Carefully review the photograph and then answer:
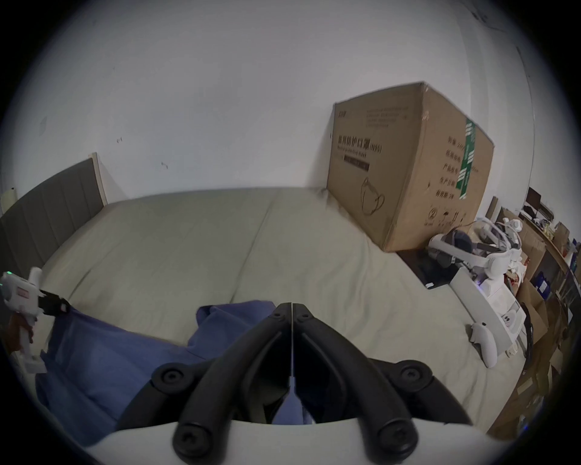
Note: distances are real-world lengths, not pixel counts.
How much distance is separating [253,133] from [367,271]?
79.9 cm

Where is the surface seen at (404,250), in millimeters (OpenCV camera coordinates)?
(367, 58, 475)

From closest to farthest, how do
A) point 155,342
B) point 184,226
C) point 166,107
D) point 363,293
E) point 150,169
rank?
point 155,342
point 363,293
point 184,226
point 166,107
point 150,169

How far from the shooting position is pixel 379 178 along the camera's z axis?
0.48 m

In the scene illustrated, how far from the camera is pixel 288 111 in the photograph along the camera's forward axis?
0.73 meters

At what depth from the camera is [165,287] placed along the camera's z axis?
299 mm

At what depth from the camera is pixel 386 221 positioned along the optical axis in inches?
18.01

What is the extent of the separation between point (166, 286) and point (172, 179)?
2.510 ft

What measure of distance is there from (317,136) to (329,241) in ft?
2.06

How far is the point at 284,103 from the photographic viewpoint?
70.2 centimetres

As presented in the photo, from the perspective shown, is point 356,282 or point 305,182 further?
point 305,182

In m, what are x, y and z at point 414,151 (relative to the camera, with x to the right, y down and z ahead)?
(0.304, -0.198, 0.320)

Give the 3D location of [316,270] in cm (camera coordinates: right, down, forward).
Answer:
(6.1, 8.6, 38.7)

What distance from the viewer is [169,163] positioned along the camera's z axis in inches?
29.62

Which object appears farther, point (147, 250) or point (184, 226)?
point (184, 226)

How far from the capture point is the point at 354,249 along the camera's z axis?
46.7 cm

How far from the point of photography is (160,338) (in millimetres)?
203

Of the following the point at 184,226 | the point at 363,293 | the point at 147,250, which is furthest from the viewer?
the point at 184,226

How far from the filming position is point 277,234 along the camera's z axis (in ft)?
1.66

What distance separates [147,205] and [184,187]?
242mm

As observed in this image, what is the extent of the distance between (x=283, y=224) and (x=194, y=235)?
0.28m

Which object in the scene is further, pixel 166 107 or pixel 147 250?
pixel 166 107

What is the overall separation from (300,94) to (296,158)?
348 millimetres
